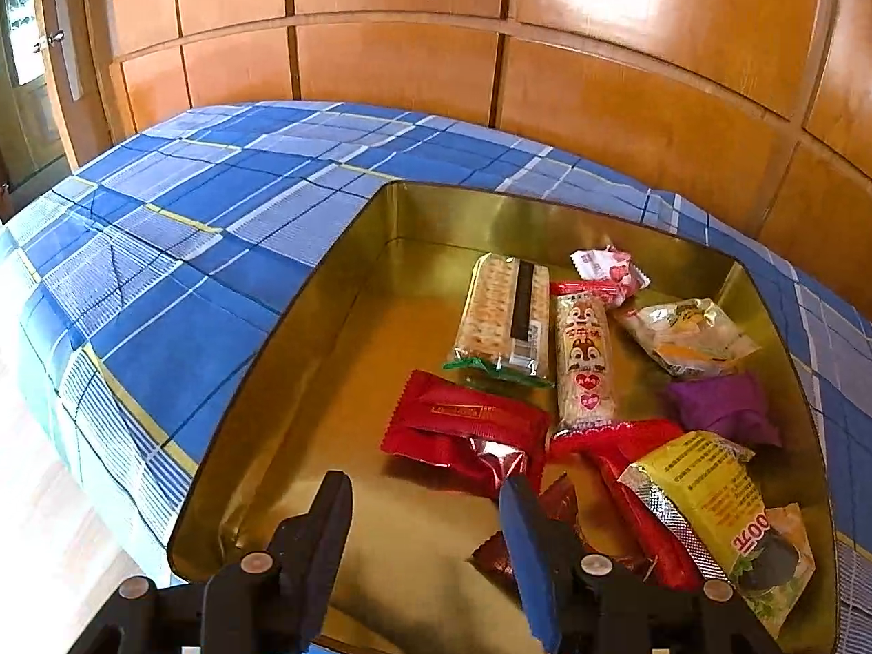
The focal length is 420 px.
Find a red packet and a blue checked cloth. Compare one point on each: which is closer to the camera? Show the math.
Red packet: pixel (490, 438), depth: about 18.4 cm
Blue checked cloth: pixel (134, 289), depth: about 28.6 cm
Compare the depths: 18.4 < 28.6
Answer: red packet
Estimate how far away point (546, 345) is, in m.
0.226
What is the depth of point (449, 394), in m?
0.200
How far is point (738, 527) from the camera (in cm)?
13.5
